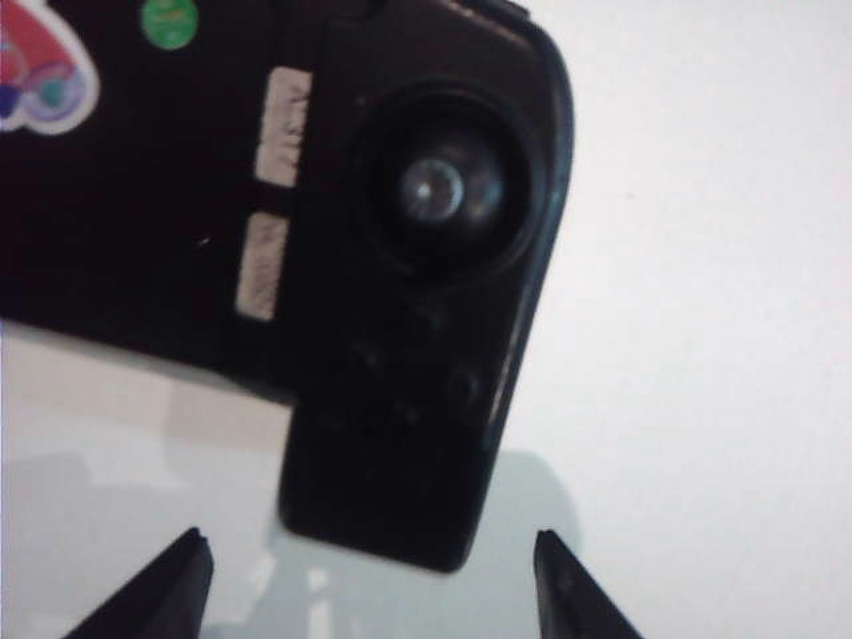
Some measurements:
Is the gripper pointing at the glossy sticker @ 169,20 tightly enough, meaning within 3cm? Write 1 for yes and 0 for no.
0

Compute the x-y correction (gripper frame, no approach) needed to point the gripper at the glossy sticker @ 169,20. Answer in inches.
You'd move 1.6in to the left and 2.8in up.

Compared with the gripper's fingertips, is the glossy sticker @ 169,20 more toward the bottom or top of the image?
The glossy sticker @ 169,20 is closer to the top edge than the gripper's fingertips.

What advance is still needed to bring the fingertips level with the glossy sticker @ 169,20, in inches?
Looks like 2.3in.

